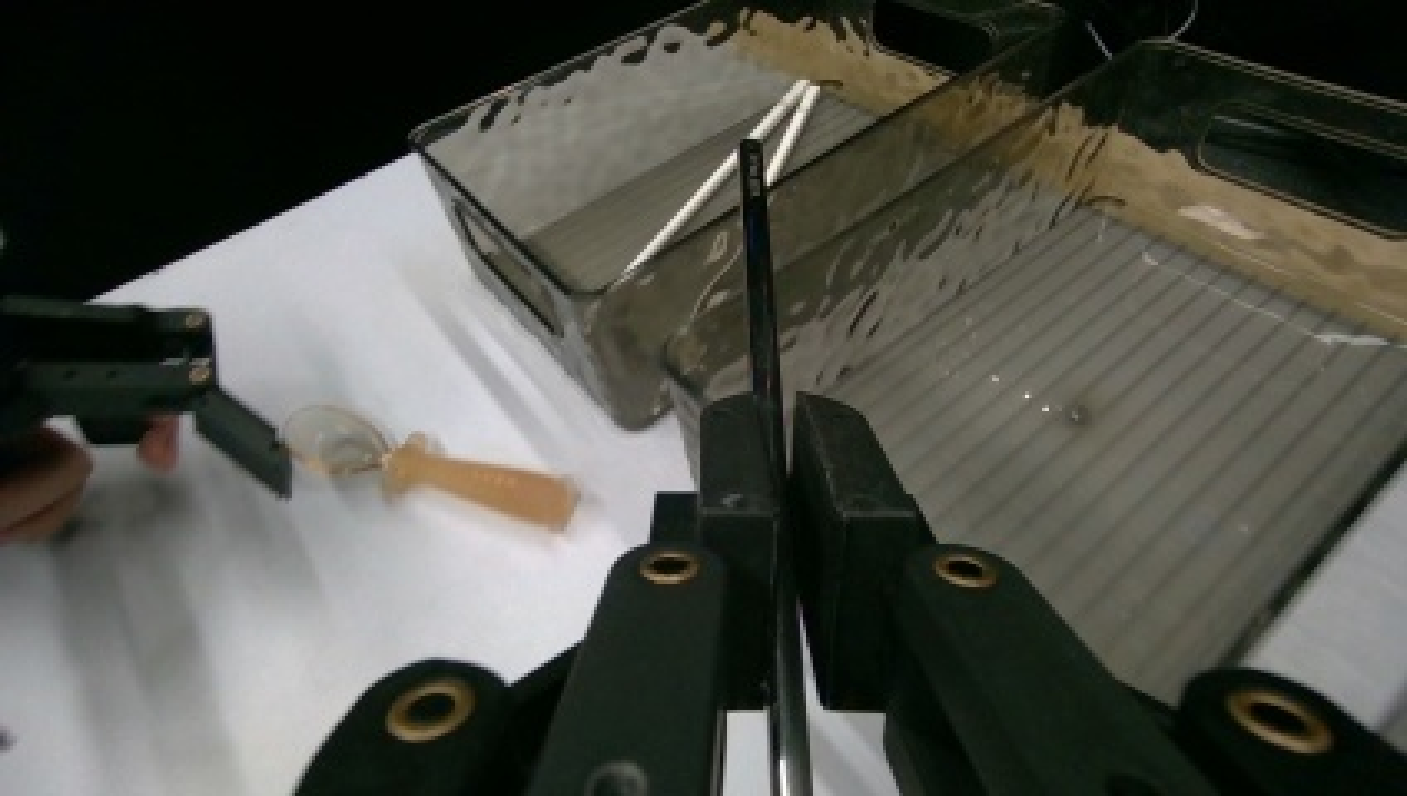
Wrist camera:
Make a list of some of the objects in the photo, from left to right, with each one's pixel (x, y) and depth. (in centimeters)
1. clear plastic bin: [552, 187], 37.7 cm
2. clear plastic bin: [1139, 349], 28.7 cm

